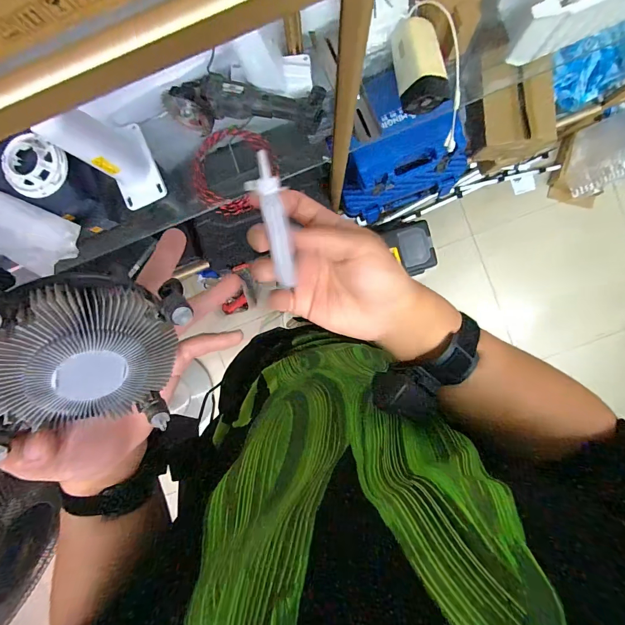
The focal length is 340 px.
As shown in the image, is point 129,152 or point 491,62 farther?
point 491,62

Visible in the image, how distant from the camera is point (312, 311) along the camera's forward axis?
0.923 feet

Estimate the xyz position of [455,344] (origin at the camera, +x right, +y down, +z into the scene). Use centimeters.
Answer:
(11.4, 2.6, 27.3)

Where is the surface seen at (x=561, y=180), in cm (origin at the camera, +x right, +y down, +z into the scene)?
(104.9, -55.6, 144.1)

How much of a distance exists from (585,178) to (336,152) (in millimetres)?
1320

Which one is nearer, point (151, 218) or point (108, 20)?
point (108, 20)

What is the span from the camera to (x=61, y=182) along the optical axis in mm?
686

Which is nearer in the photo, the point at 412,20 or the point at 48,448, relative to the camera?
the point at 48,448

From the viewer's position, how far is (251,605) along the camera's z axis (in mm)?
179

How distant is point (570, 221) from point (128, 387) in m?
1.961

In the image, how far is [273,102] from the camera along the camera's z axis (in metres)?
0.720

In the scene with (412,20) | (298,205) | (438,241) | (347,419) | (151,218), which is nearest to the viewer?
(298,205)

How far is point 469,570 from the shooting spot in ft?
0.584

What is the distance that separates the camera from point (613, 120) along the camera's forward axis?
1271 mm

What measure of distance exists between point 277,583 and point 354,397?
0.164 m

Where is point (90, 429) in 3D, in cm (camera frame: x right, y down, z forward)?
(-14.0, 7.4, 21.6)

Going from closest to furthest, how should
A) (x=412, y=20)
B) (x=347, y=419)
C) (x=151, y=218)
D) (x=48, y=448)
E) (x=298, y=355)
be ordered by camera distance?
(x=48, y=448) → (x=347, y=419) → (x=298, y=355) → (x=412, y=20) → (x=151, y=218)

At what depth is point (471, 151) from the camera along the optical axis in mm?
1082

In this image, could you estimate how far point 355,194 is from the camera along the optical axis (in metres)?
1.055

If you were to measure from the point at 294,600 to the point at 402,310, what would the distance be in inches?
7.60

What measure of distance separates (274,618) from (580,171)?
1815mm

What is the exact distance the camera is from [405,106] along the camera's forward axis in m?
0.709

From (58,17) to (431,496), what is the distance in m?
0.444
